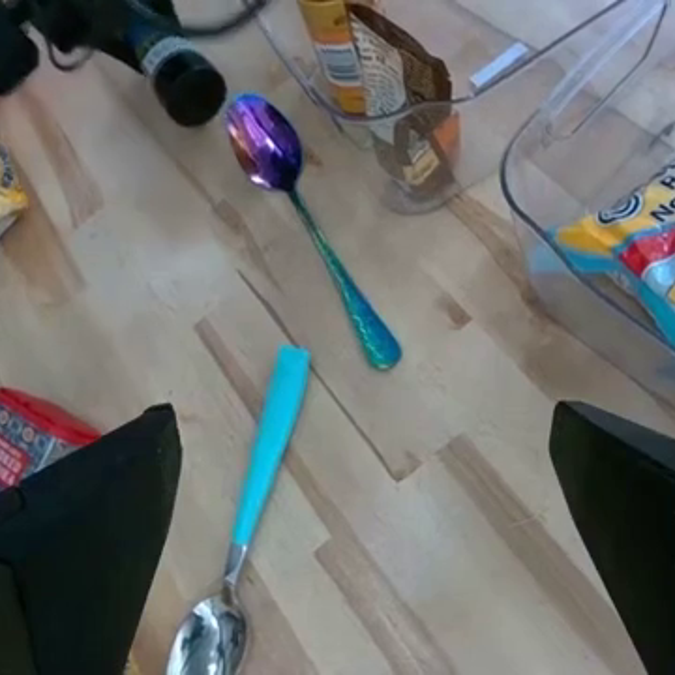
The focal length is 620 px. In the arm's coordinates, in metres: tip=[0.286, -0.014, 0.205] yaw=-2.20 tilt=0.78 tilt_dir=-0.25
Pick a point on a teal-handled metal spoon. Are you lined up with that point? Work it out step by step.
Teal-handled metal spoon: at (265, 143)
Spot straight below the gripper: (495, 516)
Gap right in the image ≈ -0.117 m
Gap up in the image ≈ 0.224 m
Image right, in the arm's axes = (cos(yaw), sin(yaw)) = (cos(-2.20), sin(-2.20)) = (-0.589, -0.808)
Image up, in the arm's axes = (-sin(yaw), cos(yaw)) = (0.808, -0.589)
Move = gap right × image right + gap up × image up = -0.117 × (-0.589, -0.808) + 0.224 × (0.808, -0.589) = (0.250, -0.037) m
Target = tip + move = (0.286, -0.014) + (0.250, -0.037) = (0.536, -0.051) m
Distance to move = √(0.250² + (-0.037)²) = 0.253 m
Lined up (within 0.02 m)? 0.253 ≥ 0.02, so no
